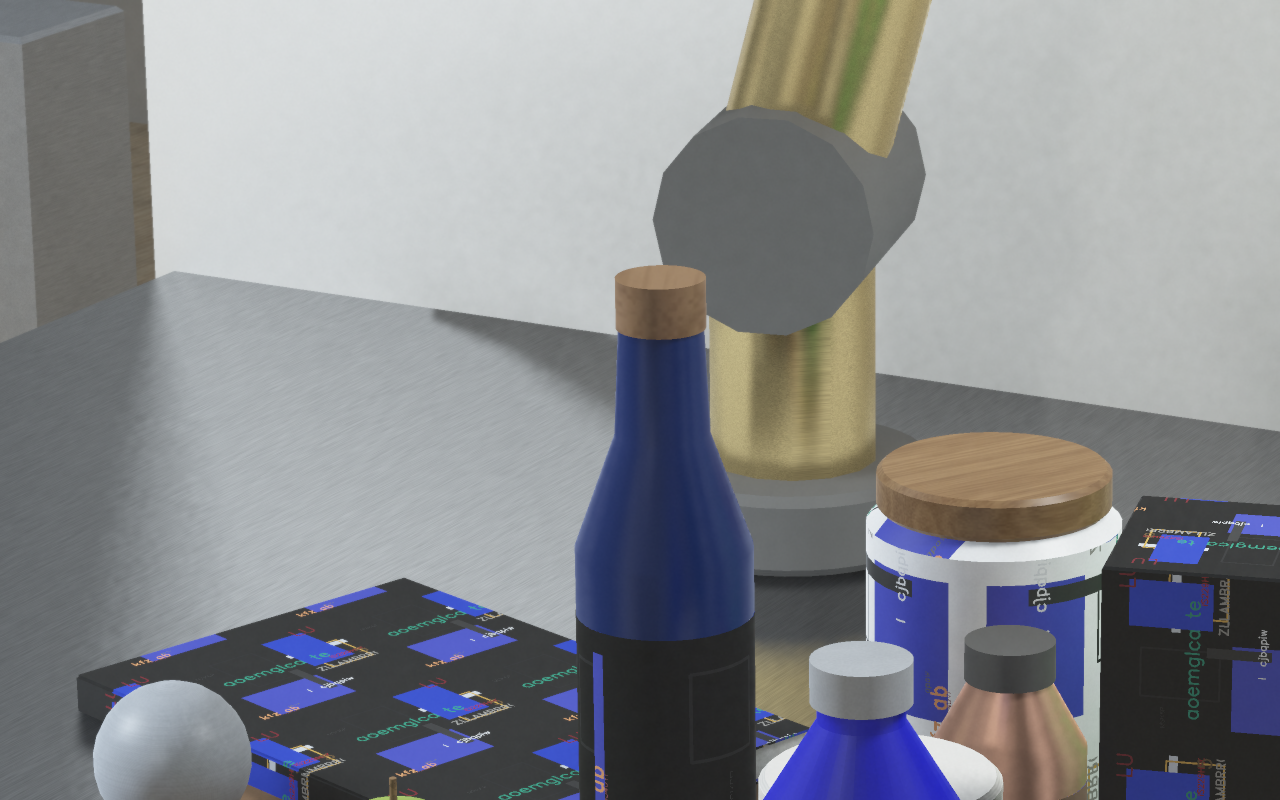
- Is the bottle at (664, 572) or point (452, 689) the nearer one?
- the bottle at (664, 572)
- The book at (394, 699) is how far from the camera?
- 179 cm
- Camera distance of point (1096, 688)?
- 163 cm
- Please tell me the depth of point (41, 438) as seen from the camera.
- 217 cm
